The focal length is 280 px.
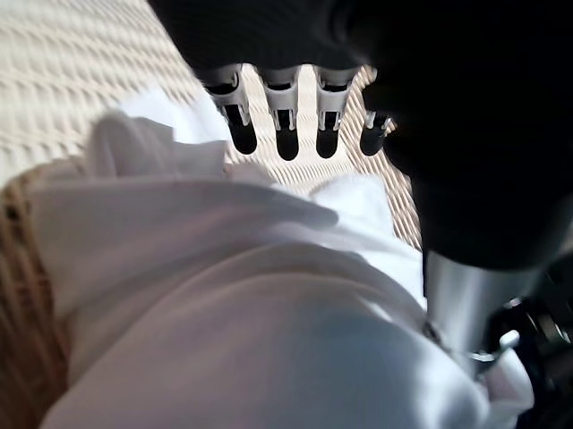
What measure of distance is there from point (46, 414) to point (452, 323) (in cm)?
15.7

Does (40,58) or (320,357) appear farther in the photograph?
(40,58)

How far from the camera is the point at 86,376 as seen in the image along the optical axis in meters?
0.084

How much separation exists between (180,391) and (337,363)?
44mm

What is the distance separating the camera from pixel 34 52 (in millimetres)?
152

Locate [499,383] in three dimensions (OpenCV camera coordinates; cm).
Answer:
(10.1, 7.5, 13.7)

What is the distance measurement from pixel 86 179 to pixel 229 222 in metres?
0.069

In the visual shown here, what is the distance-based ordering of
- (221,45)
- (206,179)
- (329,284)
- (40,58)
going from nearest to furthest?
1. (221,45)
2. (329,284)
3. (206,179)
4. (40,58)

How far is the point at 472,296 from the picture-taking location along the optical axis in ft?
0.229

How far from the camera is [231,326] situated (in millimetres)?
88

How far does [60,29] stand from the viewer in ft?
0.536

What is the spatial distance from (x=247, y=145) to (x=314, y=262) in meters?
0.070

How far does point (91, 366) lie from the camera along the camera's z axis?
9.1 cm

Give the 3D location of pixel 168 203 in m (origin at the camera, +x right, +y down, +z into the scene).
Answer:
(-0.055, -0.012, 0.124)

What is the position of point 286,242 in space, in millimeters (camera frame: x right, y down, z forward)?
(-2, 5, 119)

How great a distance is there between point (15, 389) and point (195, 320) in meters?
0.089

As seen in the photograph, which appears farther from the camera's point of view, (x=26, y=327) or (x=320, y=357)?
(x=26, y=327)

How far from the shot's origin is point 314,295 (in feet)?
0.304

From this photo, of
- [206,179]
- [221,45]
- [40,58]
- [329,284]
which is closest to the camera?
[221,45]

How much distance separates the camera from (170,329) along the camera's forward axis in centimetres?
8.9

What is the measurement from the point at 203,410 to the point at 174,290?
43 millimetres

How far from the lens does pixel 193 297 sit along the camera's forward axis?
3.80 inches

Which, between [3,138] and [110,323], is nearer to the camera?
[110,323]
